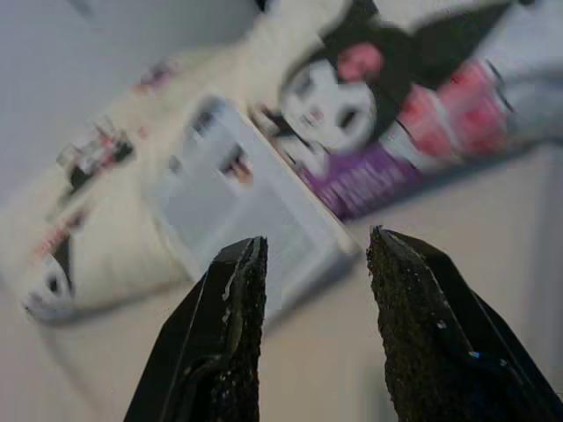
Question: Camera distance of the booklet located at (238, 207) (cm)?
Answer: 34.1

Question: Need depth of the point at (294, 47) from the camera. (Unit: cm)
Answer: 38.5

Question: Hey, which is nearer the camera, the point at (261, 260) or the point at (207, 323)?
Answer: point at (207, 323)

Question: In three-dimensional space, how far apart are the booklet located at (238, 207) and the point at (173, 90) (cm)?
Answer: 49.4

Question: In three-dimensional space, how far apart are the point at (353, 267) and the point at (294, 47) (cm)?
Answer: 24.4

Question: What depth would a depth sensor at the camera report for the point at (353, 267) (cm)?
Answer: 31.0

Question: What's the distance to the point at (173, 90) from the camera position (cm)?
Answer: 72.9

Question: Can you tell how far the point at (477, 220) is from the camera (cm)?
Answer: 27.6

